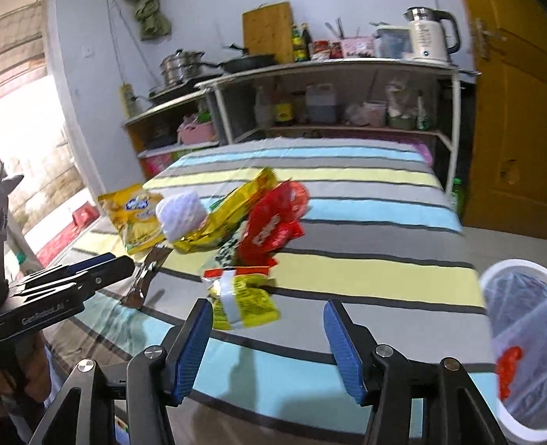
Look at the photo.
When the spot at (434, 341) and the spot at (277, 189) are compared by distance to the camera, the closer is the spot at (434, 341).
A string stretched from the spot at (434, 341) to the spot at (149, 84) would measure 186.0 cm.
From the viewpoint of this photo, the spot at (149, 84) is 132.0 cm away.
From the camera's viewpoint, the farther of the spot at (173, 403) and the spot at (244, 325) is the spot at (244, 325).
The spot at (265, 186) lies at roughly 24.4 cm from the camera.
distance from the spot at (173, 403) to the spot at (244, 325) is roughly 11.7 cm
